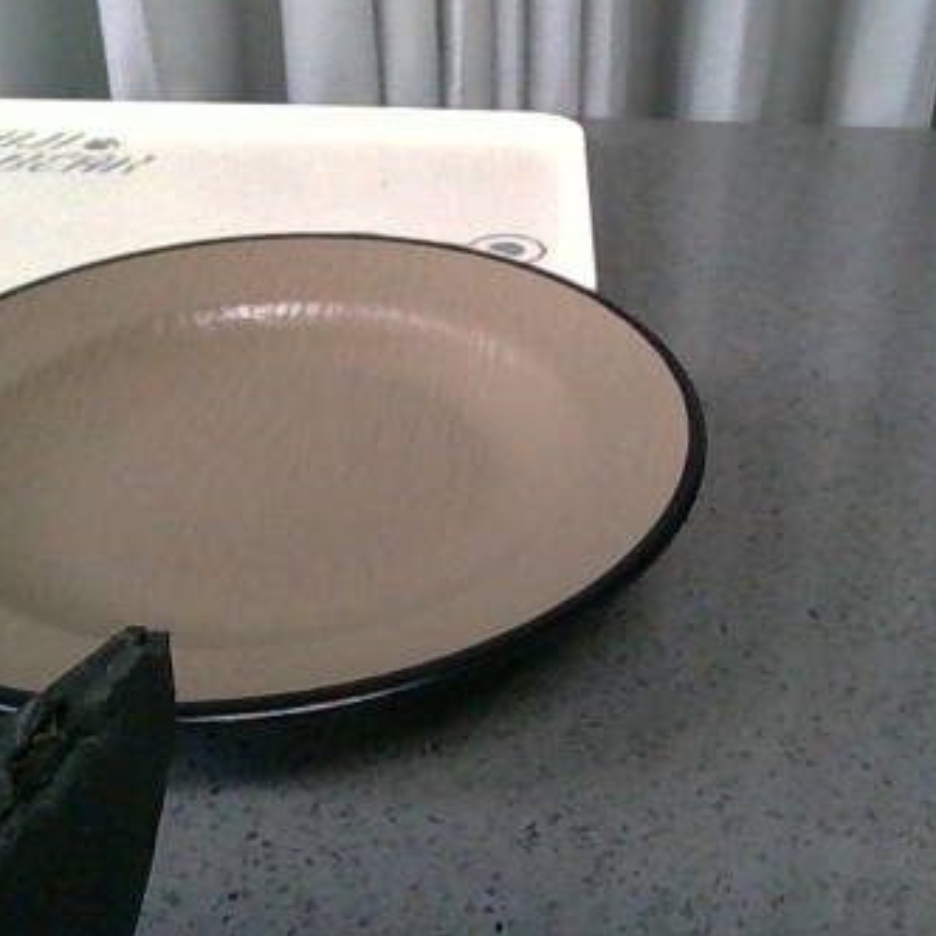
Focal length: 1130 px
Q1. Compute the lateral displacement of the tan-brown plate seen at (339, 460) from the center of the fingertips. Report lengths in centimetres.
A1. 5.8 centimetres left, approximately.

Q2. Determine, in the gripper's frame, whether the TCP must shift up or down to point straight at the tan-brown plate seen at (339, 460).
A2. To aim directly at the tan-brown plate seen at (339, 460), the end effector must shift, in its own frame, down.

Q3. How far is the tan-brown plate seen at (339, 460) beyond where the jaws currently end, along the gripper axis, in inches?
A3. The tan-brown plate seen at (339, 460) is 7.7 inches ahead.

